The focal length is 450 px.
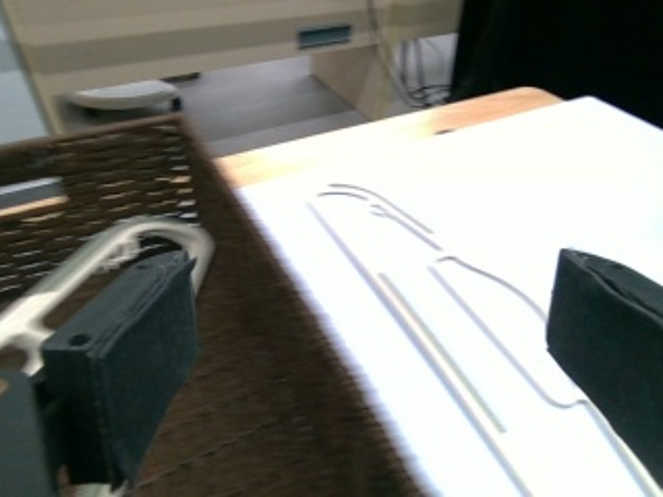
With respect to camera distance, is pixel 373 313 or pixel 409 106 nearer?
pixel 373 313

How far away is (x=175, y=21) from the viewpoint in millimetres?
1280

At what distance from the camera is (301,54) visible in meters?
1.53

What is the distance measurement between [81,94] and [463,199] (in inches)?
66.27

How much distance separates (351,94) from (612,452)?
72.77 inches

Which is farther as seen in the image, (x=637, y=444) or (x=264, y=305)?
(x=264, y=305)

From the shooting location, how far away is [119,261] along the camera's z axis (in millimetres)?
341

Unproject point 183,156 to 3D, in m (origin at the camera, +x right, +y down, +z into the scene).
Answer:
(-0.111, -0.069, 0.332)

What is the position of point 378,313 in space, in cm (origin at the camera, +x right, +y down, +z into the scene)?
(3.5, 5.0, 34.4)

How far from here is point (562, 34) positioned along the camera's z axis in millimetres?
1248

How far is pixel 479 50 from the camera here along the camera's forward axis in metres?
1.45

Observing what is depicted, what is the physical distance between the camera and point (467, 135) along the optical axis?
563mm

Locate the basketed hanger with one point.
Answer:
(63, 290)

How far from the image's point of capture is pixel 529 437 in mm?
277

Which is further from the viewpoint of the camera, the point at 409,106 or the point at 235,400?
the point at 409,106

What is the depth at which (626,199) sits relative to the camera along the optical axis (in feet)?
1.58

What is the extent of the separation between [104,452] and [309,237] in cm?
34.3

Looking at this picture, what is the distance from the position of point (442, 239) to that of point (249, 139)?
4.599ft
